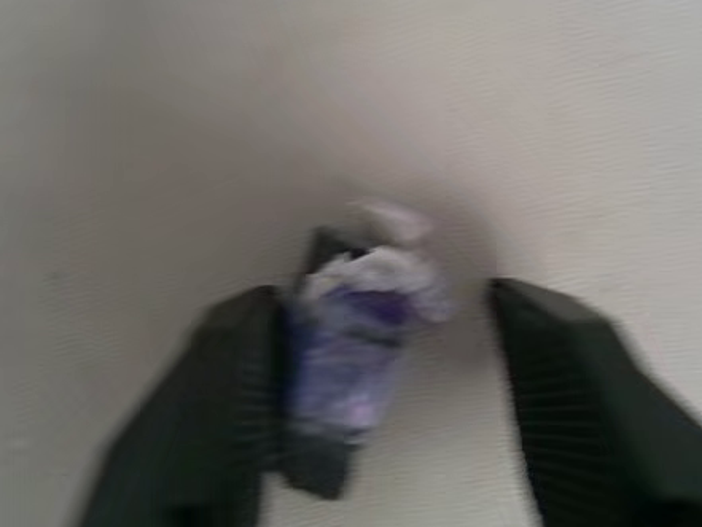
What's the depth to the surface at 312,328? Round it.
about 9 centimeters
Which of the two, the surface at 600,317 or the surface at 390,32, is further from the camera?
the surface at 390,32
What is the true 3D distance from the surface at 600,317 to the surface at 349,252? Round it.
about 4 centimeters
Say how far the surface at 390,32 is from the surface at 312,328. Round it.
about 5 centimeters
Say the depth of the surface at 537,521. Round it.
about 8 centimeters
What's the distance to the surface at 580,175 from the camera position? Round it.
about 10 centimeters
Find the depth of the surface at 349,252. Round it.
about 10 centimeters
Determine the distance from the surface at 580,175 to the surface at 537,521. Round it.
about 5 centimeters
